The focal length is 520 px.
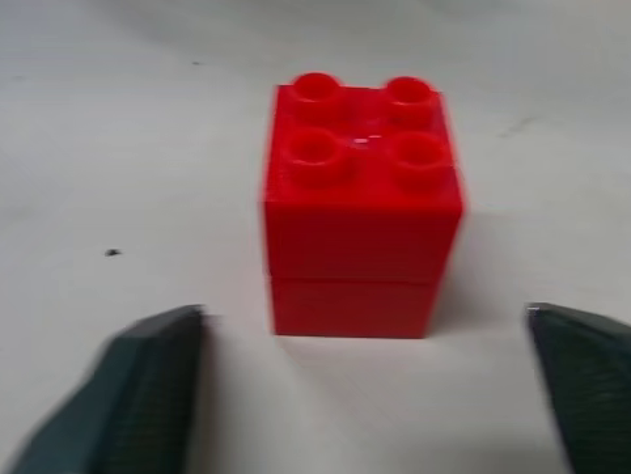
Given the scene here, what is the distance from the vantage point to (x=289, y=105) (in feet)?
0.294

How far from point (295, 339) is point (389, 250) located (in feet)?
0.095

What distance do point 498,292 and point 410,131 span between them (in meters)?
0.044

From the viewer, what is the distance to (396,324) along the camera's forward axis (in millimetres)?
97

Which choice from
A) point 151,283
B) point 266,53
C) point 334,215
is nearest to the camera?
point 334,215

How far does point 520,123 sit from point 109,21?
0.138 m

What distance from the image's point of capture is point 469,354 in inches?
3.81

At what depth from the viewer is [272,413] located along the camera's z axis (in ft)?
0.290

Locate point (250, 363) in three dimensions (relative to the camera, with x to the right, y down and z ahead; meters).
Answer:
(-0.012, 0.023, 0.095)

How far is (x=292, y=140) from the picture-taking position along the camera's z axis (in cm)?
8.0

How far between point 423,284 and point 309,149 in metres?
0.030

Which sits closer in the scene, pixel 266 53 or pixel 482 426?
pixel 482 426

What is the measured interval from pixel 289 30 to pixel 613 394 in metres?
0.149

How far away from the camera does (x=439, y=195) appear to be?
0.250 feet

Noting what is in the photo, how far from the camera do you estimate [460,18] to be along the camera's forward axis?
0.616 ft

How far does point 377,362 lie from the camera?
0.315ft

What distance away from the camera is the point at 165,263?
110 mm

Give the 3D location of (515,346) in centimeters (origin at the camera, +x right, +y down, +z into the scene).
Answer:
(3.8, 2.1, 9.8)

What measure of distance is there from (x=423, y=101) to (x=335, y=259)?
0.032m

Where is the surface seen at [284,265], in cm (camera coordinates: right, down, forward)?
(-0.5, 0.5, 8.5)

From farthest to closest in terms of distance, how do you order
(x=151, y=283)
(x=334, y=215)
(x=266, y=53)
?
(x=266, y=53) → (x=151, y=283) → (x=334, y=215)

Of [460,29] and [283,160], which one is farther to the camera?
[460,29]

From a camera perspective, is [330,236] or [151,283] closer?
[330,236]
